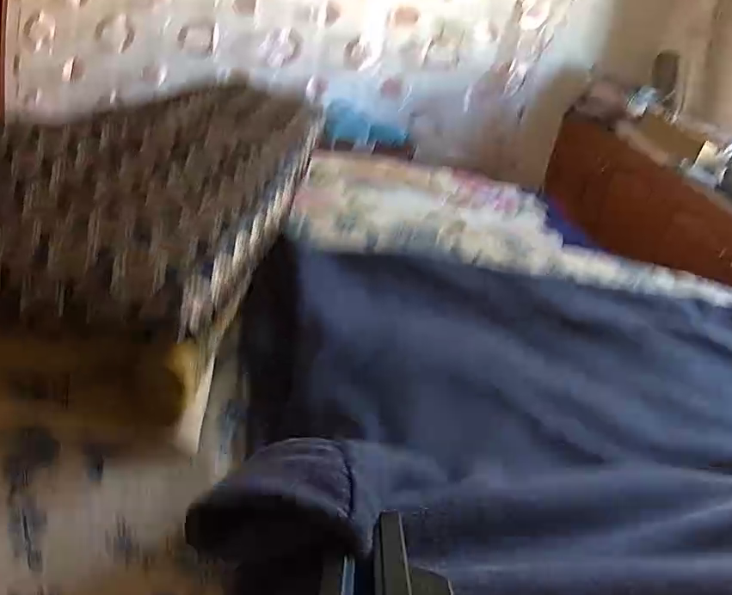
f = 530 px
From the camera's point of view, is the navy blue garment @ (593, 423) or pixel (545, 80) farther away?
pixel (545, 80)
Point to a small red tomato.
not visible
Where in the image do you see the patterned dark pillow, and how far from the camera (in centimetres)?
(77, 234), 16.4 cm
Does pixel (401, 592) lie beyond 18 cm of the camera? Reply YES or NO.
NO
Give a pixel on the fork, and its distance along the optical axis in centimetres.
no fork in view
